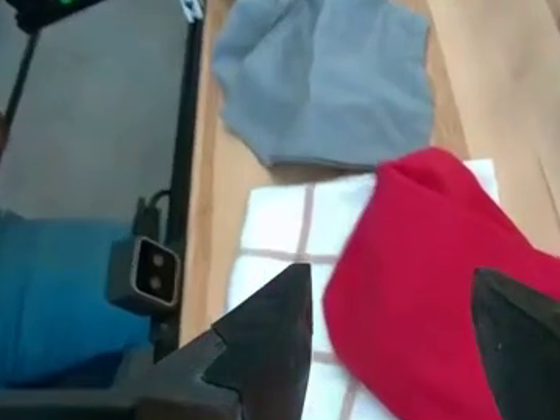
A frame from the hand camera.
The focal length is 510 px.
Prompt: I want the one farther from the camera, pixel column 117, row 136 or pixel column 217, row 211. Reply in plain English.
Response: Depth comparison of pixel column 117, row 136 and pixel column 217, row 211: the farther is pixel column 117, row 136.

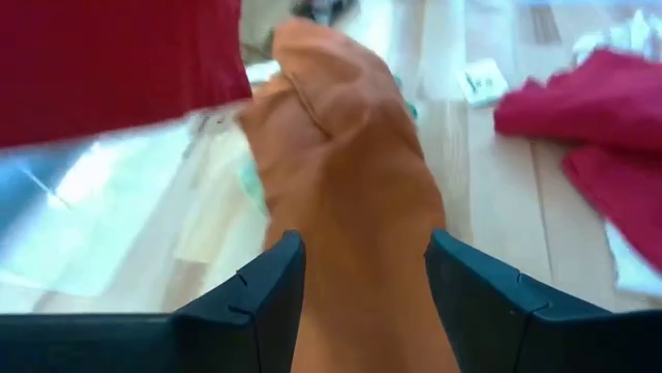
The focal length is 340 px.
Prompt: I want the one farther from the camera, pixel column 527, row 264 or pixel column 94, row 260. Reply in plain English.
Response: Depth comparison of pixel column 527, row 264 and pixel column 94, row 260: the farther is pixel column 94, row 260.

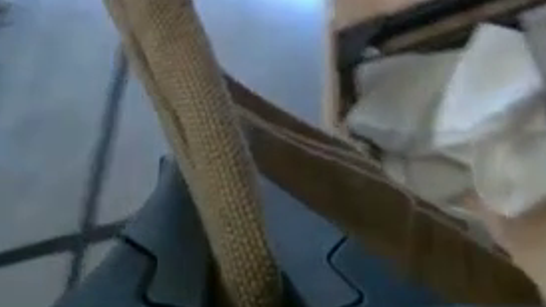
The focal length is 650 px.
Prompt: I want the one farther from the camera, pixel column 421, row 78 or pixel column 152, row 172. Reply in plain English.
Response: Depth comparison of pixel column 421, row 78 and pixel column 152, row 172: the farther is pixel column 152, row 172.

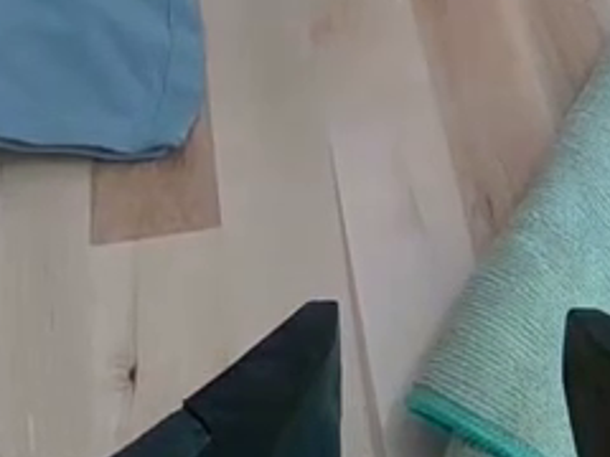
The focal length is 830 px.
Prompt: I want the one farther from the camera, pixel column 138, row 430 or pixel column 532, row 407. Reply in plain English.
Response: Depth comparison of pixel column 138, row 430 and pixel column 532, row 407: the farther is pixel column 138, row 430.

